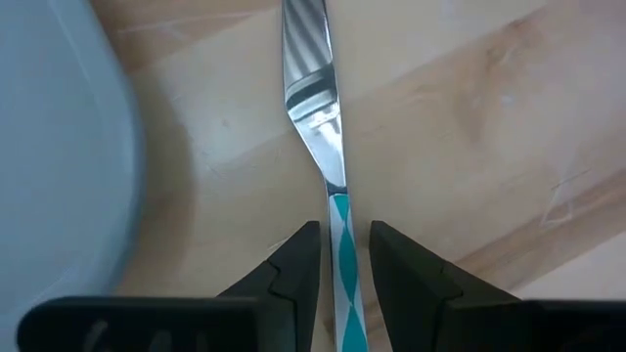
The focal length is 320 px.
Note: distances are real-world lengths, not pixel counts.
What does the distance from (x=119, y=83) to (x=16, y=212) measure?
0.053m

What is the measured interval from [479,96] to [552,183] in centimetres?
4.2

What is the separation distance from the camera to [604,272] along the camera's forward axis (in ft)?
0.381

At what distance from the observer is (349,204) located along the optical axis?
109 mm

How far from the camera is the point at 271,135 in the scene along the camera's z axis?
0.363 feet

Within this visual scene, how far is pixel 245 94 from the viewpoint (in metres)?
0.111

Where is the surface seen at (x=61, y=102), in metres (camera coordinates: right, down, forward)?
(-0.085, -0.026, 0.106)

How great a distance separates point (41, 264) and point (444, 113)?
0.146m

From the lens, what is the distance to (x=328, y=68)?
0.362 feet

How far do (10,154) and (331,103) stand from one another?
0.353 ft

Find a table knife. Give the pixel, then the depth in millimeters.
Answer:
(318,108), 109 millimeters

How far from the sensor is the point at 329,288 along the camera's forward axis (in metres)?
0.109

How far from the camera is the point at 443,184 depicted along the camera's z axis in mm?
115

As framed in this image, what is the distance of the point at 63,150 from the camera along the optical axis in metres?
0.105

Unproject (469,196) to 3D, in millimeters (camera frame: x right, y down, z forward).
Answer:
(56, 7, 115)
